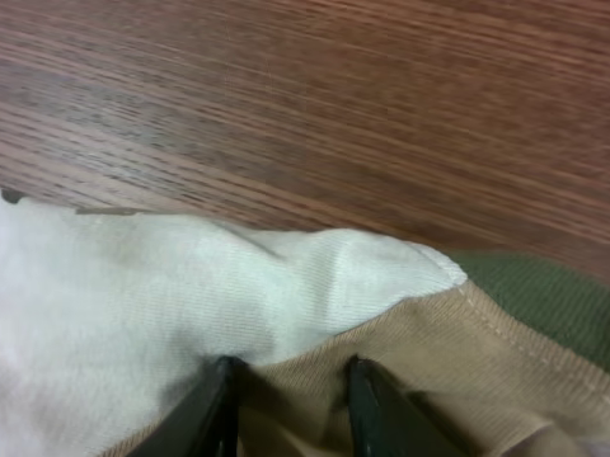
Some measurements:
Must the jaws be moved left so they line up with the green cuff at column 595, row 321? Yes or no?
no
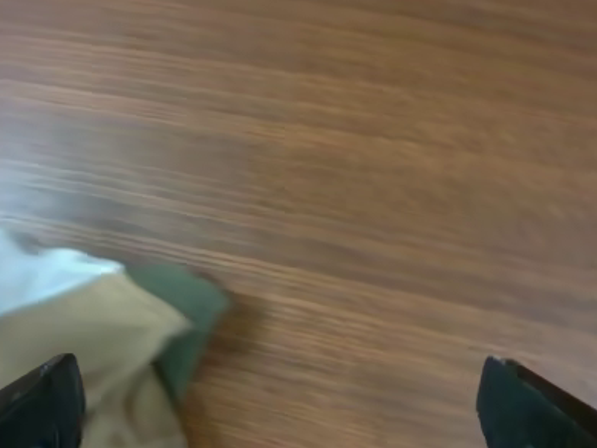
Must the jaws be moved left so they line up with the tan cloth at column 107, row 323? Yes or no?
yes
